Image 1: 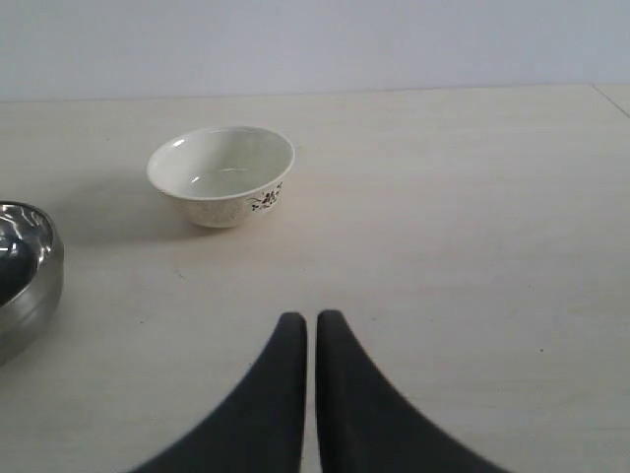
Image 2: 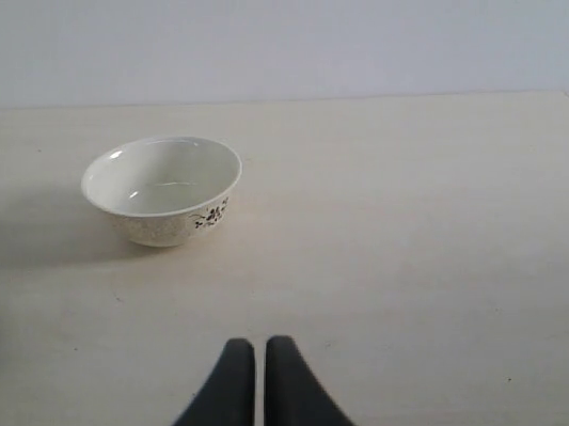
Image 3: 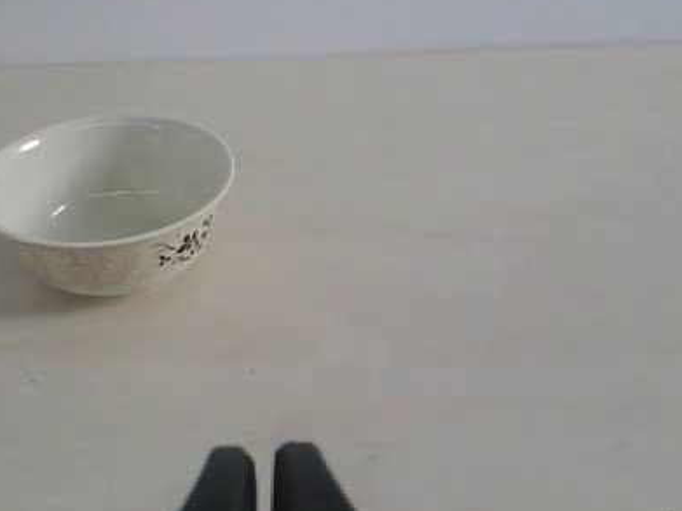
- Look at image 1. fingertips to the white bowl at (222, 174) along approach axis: 357 millimeters
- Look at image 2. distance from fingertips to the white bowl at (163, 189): 371 millimeters
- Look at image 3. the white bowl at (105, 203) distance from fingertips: 370 millimeters
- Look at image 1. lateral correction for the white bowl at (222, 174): left
